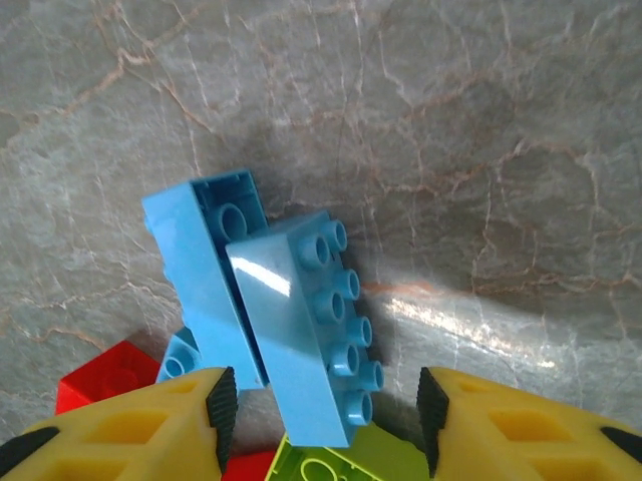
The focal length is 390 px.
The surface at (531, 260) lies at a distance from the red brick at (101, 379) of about 165 mm.
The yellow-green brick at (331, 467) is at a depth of 126 mm.
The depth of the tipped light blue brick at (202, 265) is 111 mm.
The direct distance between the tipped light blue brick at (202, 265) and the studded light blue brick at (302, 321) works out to 33 mm.
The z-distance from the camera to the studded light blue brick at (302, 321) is 104 mm.
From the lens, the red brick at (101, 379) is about 158 mm away.
